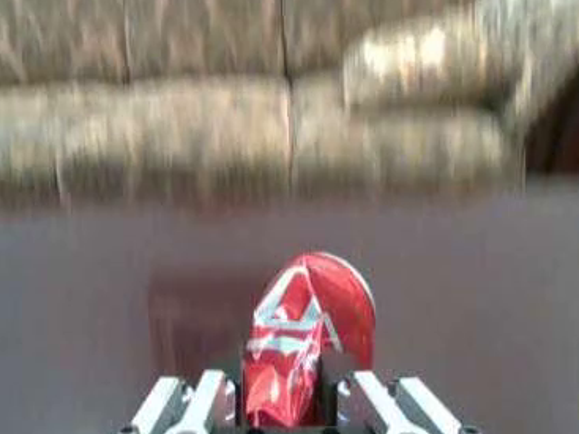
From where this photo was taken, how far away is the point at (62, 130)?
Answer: roughly 133.7 cm
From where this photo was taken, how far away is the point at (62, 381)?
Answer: roughly 50.3 cm
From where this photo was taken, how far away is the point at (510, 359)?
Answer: roughly 53.4 cm
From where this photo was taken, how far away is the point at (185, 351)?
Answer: roughly 53.9 cm
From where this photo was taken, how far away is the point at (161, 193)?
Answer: roughly 117.1 cm
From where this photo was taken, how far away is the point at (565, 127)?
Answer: roughly 120.6 cm
